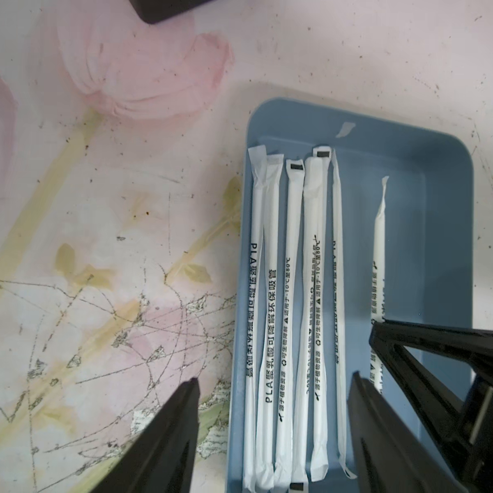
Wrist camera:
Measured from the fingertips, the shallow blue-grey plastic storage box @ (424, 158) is 23 centimetres away.
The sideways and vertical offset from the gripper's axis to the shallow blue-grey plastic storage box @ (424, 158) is 13 centimetres to the right and 4 centimetres up.
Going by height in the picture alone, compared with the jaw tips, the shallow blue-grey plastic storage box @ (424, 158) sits higher.
